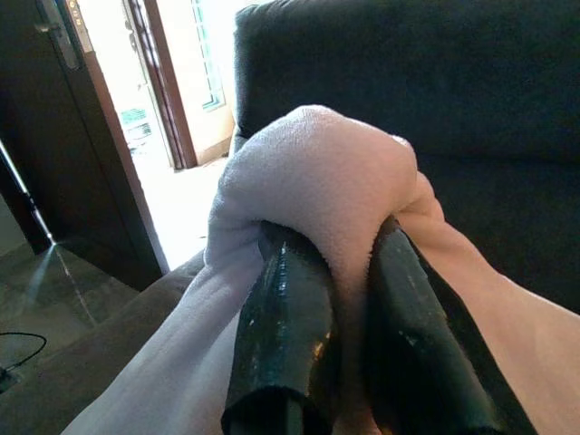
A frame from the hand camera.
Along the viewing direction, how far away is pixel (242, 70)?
0.555m.
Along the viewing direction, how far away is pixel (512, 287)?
0.113m.
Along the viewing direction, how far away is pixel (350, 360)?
0.068m.
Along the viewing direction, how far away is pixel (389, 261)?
0.063m.
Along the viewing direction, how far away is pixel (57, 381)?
0.399m.
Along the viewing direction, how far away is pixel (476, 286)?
0.102m.
